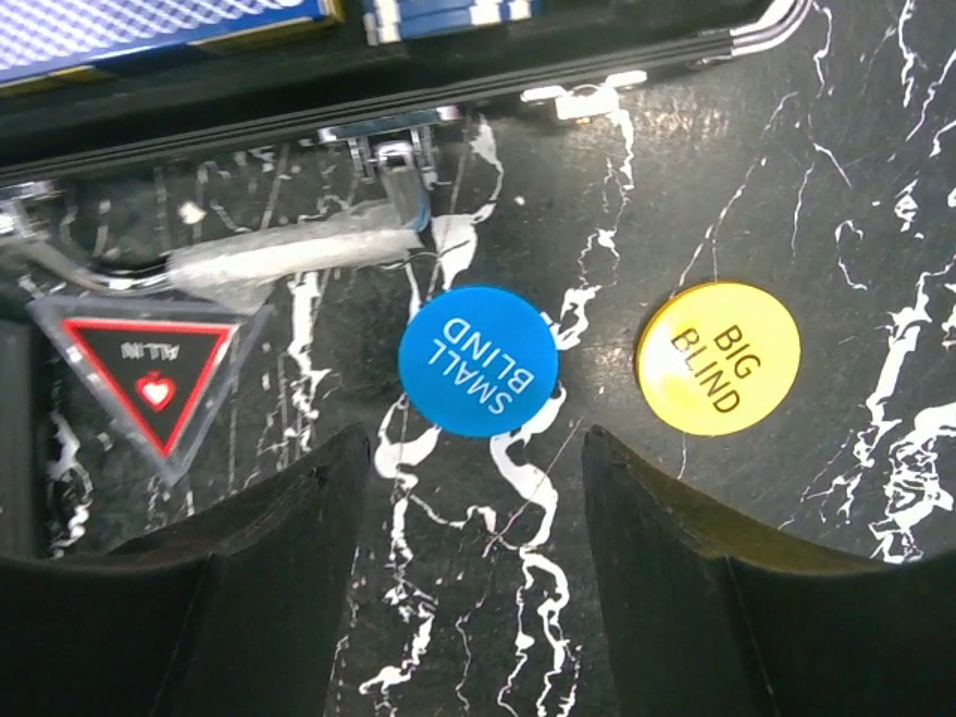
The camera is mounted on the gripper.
Relative to the gripper, how far over to the left or right is the yellow BIG BLIND button at column 717, row 357? -> Right by 3.0 in
How far must the jaws travel forward to reach the level of the yellow BIG BLIND button at column 717, row 357? -> 1.5 in
Which is closer to the hand's fingertips, the blue SMALL BLIND button at column 478, row 365 or the briefcase? -> The blue SMALL BLIND button
